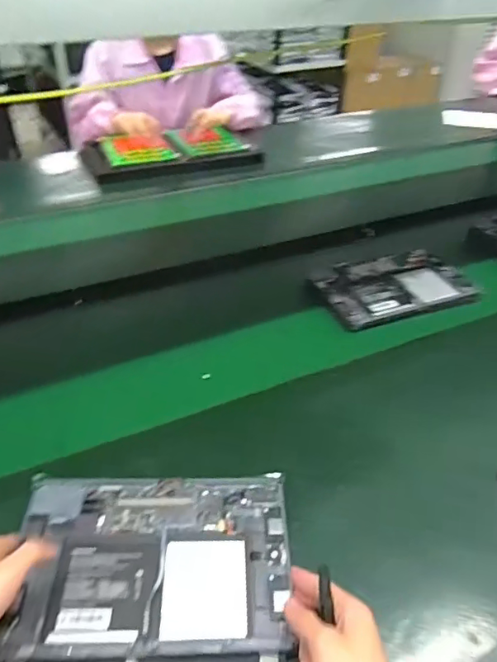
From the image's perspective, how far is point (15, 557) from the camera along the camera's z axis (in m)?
0.392

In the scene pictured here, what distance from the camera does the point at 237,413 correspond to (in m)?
0.650

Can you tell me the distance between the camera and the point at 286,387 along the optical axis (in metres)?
0.673

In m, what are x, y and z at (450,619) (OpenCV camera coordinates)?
(0.190, 0.272, 0.491)

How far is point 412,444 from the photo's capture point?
2.037ft

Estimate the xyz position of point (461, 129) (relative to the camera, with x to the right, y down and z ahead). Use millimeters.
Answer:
(688, -653, 1686)

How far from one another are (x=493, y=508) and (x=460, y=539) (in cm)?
5.3

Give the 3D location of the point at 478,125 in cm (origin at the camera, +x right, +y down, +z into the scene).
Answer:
(73.8, -66.1, 167.3)

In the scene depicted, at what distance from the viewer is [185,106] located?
1.489m

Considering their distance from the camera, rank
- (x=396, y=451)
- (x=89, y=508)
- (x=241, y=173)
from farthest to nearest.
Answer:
1. (x=241, y=173)
2. (x=396, y=451)
3. (x=89, y=508)

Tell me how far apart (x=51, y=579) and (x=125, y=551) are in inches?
2.63

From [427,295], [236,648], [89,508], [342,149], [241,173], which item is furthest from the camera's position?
[342,149]

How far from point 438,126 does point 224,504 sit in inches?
62.85

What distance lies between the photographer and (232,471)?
60.9 centimetres

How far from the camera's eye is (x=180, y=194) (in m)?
1.326

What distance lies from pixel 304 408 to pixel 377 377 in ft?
0.378

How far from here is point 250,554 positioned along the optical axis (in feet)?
1.625

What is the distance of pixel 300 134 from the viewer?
5.276ft

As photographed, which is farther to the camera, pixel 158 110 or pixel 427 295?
pixel 158 110

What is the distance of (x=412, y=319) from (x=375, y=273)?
123 mm

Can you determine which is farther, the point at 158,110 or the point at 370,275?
the point at 158,110

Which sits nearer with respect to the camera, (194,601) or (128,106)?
(194,601)

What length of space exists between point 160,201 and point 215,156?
17.9cm
